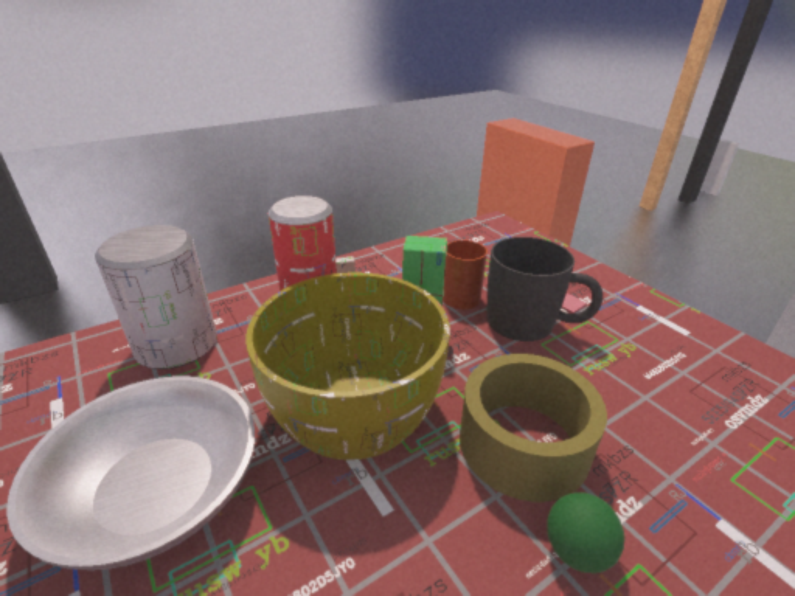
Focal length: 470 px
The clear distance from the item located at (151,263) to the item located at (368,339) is 8.1 centimetres.
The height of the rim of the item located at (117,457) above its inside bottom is 3.1 centimetres.
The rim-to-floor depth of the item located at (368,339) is 8.0 centimetres.
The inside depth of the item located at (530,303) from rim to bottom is 7.1 centimetres.
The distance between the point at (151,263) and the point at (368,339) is 18.7 centimetres.
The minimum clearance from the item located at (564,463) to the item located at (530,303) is 7.3 centimetres.
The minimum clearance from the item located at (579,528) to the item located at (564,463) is 1.3 centimetres.
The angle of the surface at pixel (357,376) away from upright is 90°.
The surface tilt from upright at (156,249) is 89°.
